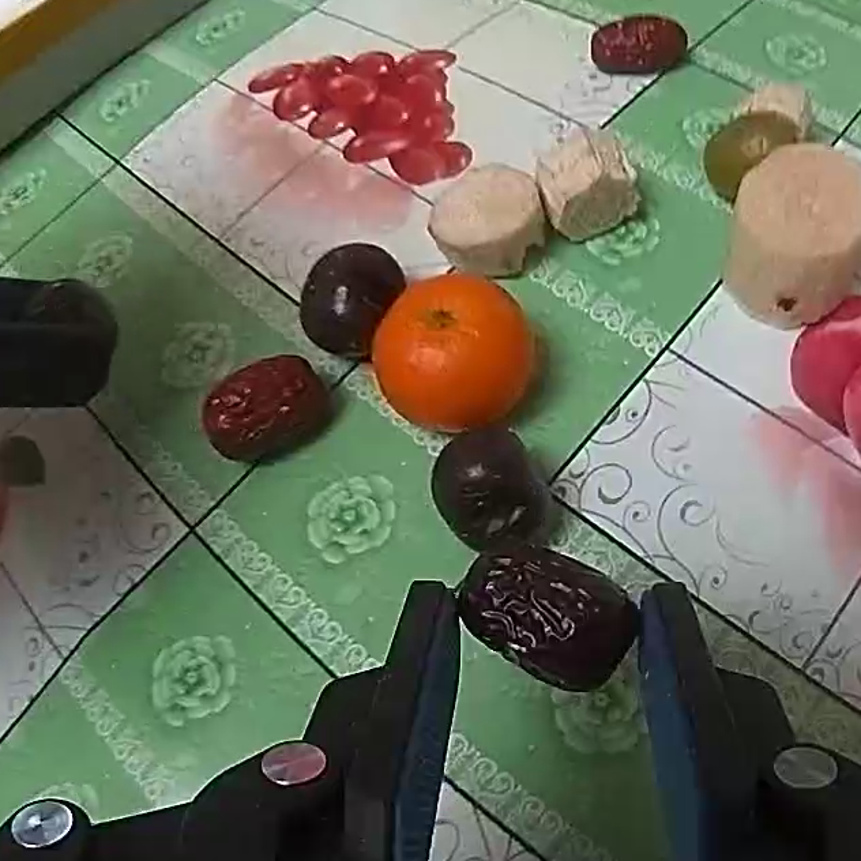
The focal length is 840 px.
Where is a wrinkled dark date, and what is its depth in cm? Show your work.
Position in the image: (269, 406)
Endpoints: (244, 367), (285, 450)
Size in pixels = sqrt((285 - 244)^2 + (450 - 367)^2) = 93 px
True size ≈ 2.1 cm
Depth = focal length * true size / size in pixels = 840 * 2.1 / 93 = 19.0 cm
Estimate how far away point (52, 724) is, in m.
0.157
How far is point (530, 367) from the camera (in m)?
0.178
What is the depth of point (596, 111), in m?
0.240
